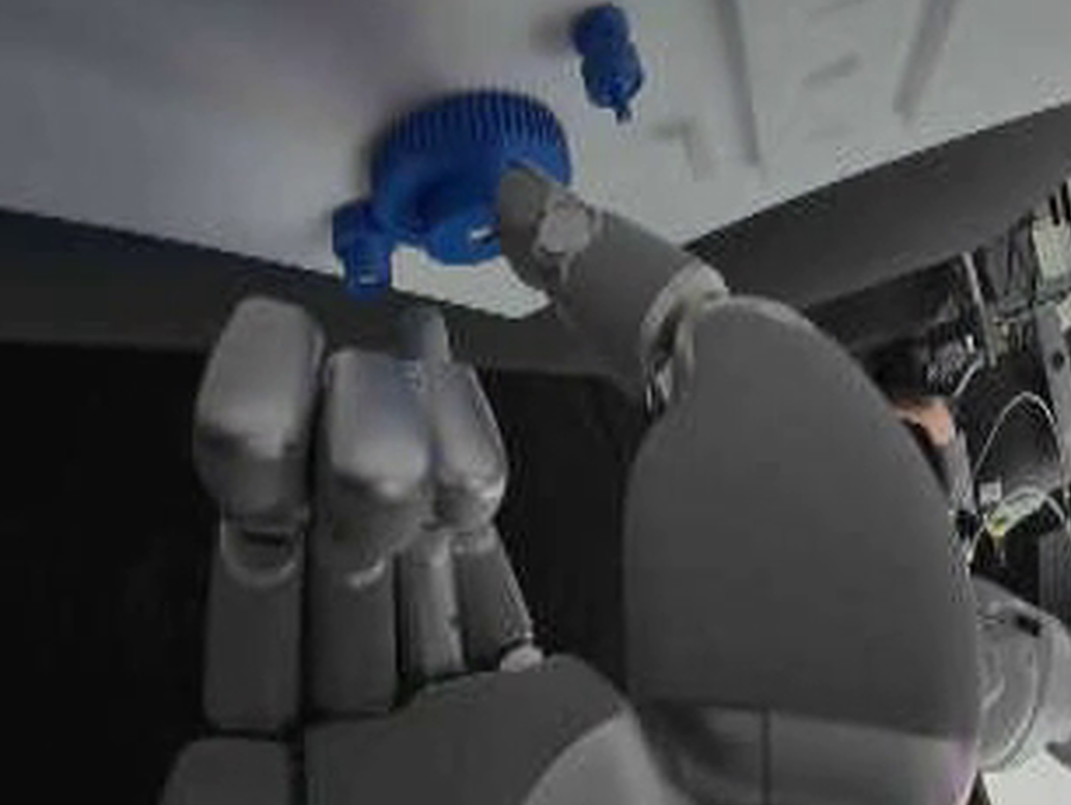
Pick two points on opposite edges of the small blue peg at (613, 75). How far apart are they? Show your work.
Physical size ~ 2.3 cm
Opposite edges: (591, 9), (629, 122)
Size in pixels = sqrt((629 - 591)**2 + (122 - 9)**2) = 119 px
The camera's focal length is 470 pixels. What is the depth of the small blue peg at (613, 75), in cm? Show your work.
Depth = focal length * physical size / size in pixels = 470 * 2.3 / 119 = 9.1 cm
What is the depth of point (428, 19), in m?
0.085
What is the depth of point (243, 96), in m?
0.085
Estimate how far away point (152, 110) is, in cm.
7.6
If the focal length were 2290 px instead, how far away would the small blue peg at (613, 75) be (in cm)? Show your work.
Depth = focal length * physical size / size in pixels = 2290 * 2.3 / 119 = 44.3 cm
